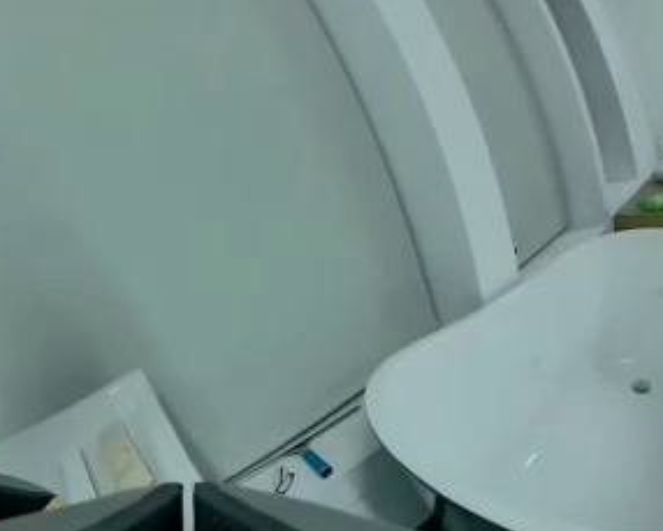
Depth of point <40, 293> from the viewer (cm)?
~47.8 centimetres

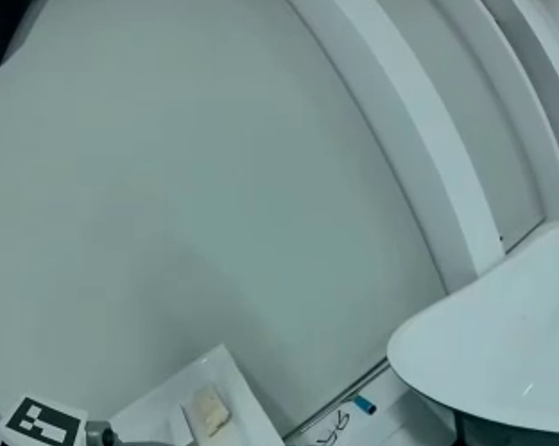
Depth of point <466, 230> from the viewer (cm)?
~77.6 centimetres

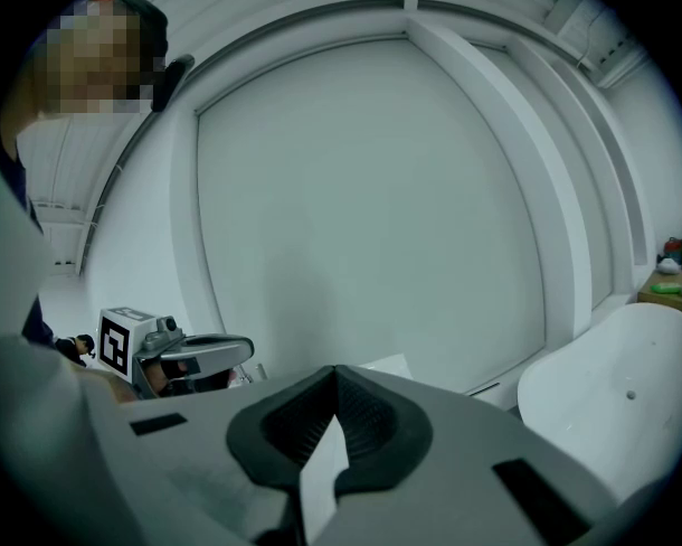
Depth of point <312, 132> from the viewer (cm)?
~59.2 centimetres

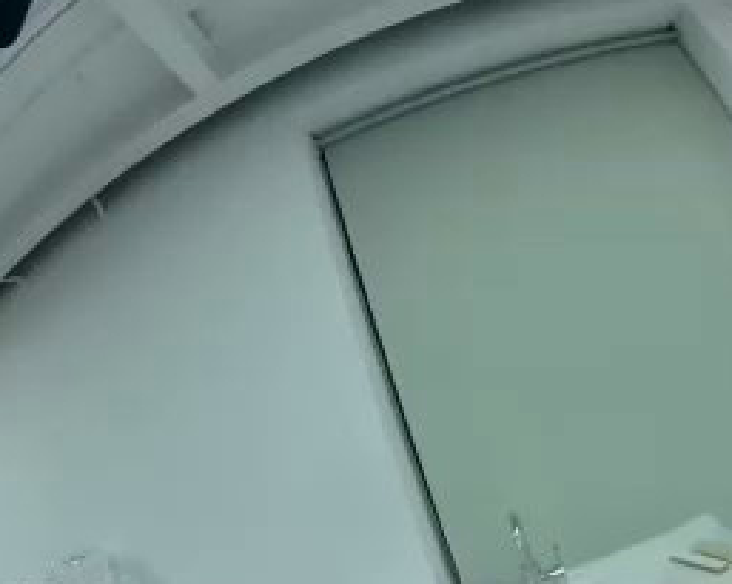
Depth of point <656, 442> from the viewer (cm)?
~96.5 centimetres

